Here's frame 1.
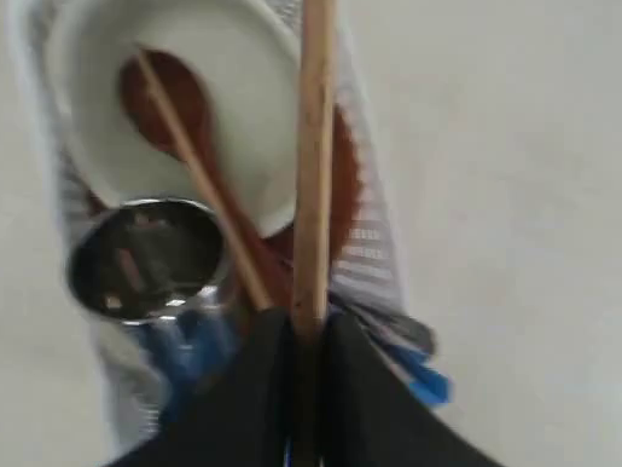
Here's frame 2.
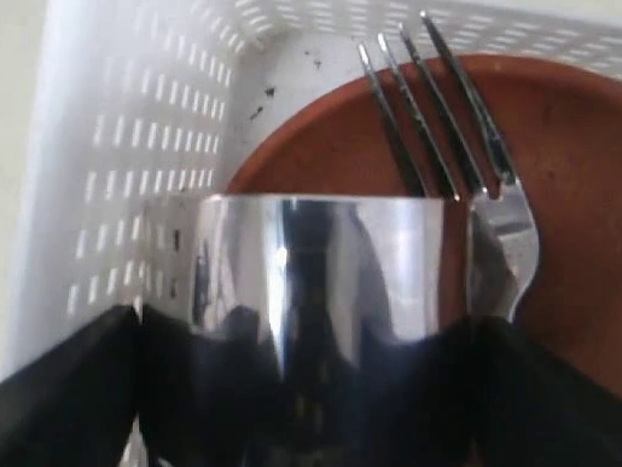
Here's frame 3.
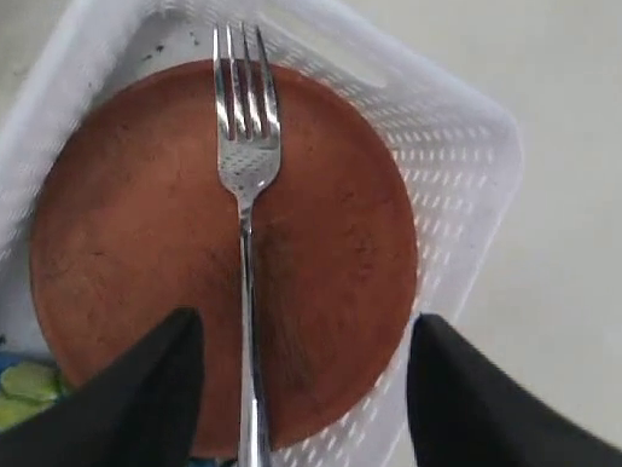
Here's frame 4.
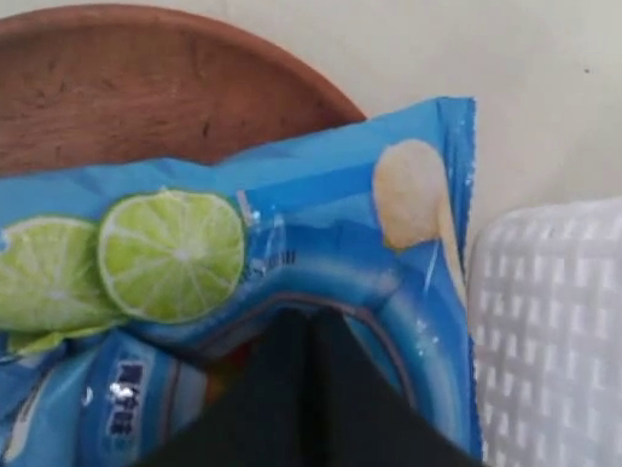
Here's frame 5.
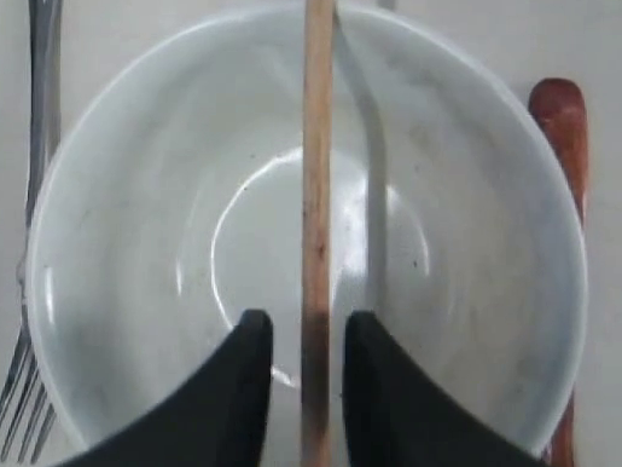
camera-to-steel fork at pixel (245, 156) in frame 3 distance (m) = 0.233
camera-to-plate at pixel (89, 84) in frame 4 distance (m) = 0.135
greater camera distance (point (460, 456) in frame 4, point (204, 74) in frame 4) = point (204, 74) in frame 4
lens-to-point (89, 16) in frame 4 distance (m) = 0.129
